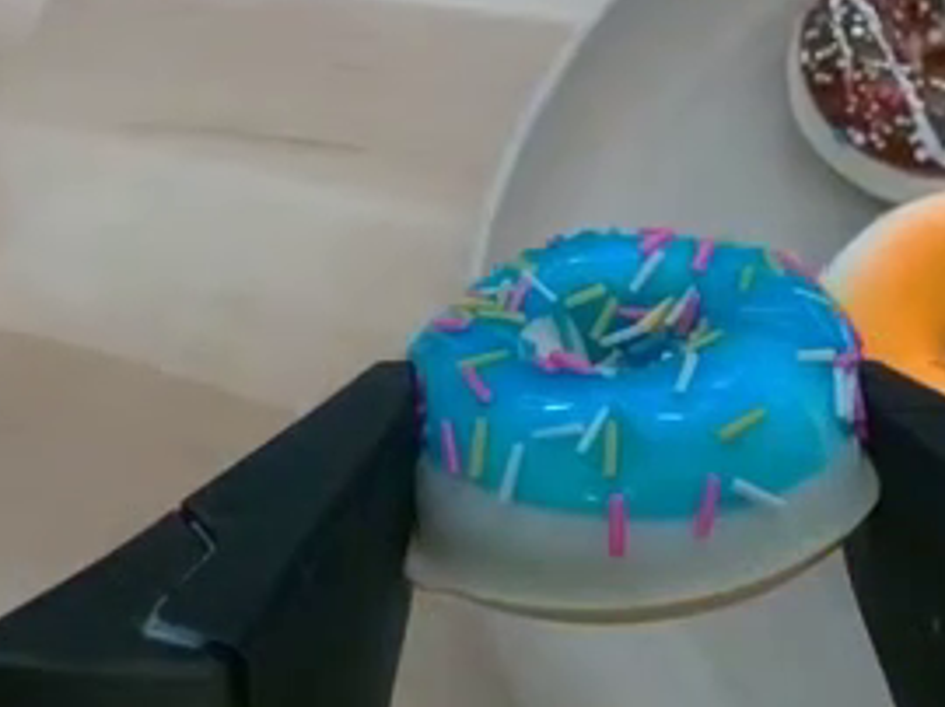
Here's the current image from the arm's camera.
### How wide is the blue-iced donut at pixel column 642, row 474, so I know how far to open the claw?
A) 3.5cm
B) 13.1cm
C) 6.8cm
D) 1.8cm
A) 3.5cm

